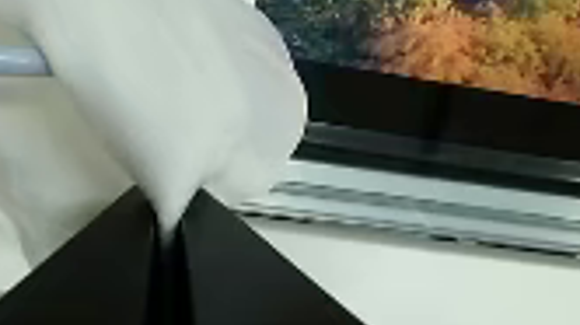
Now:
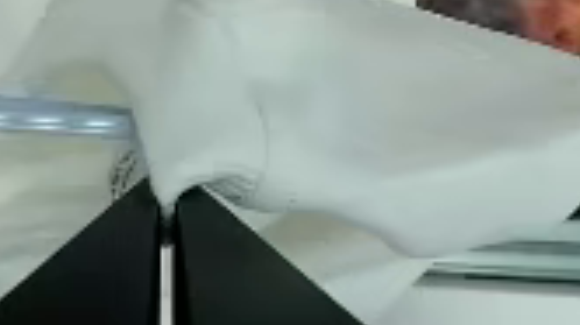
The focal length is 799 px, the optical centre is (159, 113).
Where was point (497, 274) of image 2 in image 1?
[345, 226]
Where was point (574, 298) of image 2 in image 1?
[410, 251]
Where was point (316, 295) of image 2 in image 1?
on the gripper
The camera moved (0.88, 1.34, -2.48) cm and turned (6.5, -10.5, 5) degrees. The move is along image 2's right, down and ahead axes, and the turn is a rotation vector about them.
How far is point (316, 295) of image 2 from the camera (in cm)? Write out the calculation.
In image 1: it moves with the camera, so can't triangulate
Estimated depth ≈ 16.6 cm
